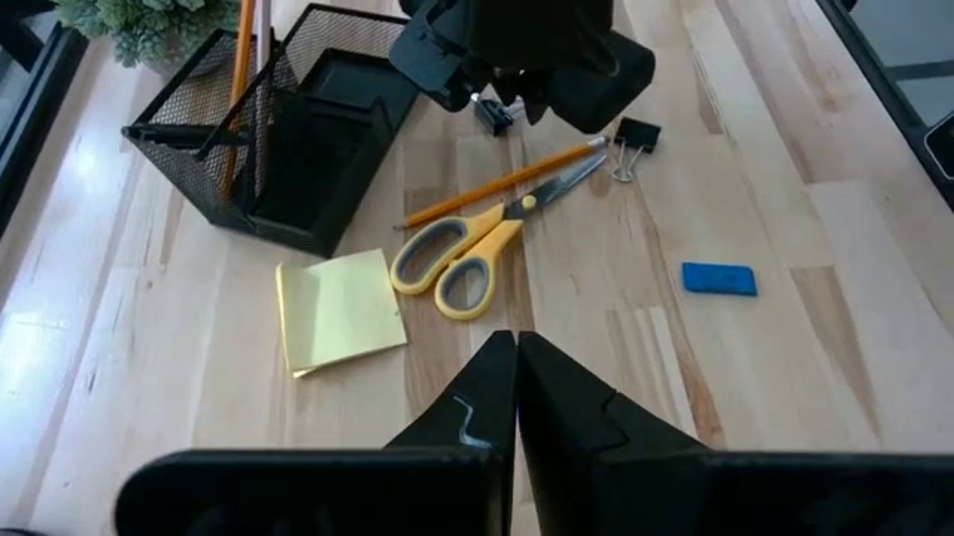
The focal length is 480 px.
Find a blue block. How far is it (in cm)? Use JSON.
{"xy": [707, 277], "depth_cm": 33.2}
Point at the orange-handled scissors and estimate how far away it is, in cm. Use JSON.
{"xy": [465, 288], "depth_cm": 33.9}
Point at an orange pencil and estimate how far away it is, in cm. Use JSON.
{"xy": [564, 158], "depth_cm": 38.5}
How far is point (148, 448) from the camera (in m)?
0.297
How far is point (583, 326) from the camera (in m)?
0.323
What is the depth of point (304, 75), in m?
0.445
